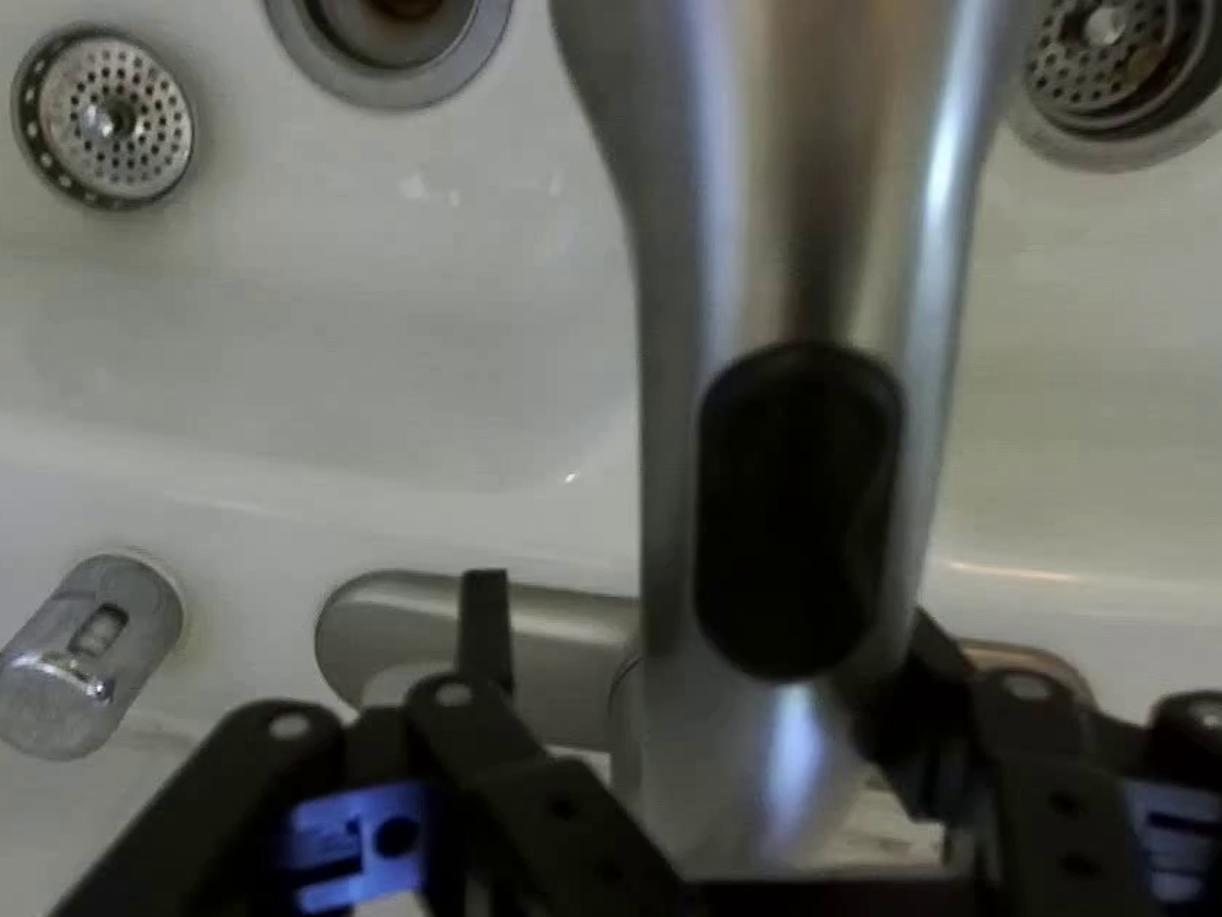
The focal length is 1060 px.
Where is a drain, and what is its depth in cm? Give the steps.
Location: (100, 97)
Edge pixels: (15, 118), (193, 118)
Span in the image = 193 − 15 = 178 px
Real span ≈ 8.1 cm
Depth = focal length × real span / span in the image = 1060 × 8.1 / 178 = 48.2 cm
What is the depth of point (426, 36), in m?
0.47
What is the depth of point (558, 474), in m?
0.35
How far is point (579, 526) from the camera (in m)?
0.35
